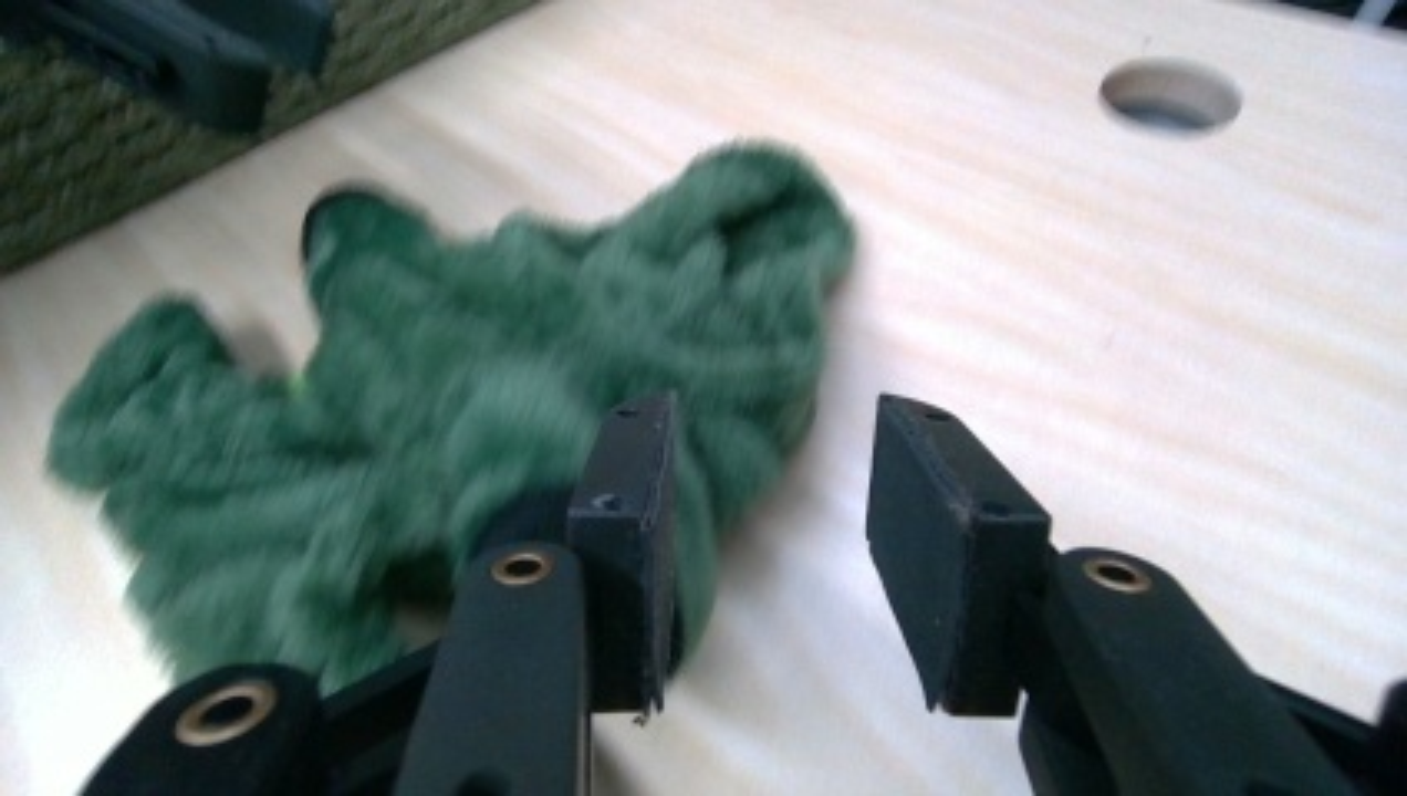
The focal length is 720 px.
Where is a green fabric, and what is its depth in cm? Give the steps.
Location: (499, 333)
Edges: (56, 477), (814, 389)
Span in the image = sqrt((814 - 56)**2 + (477 - 389)**2) = 763 px
True span ~ 21.7 cm
Distance = focal length * true span / span in the image = 720 * 21.7 / 763 = 20.5 cm
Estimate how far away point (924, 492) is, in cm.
8.3
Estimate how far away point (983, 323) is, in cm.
22.6
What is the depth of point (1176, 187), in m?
0.250
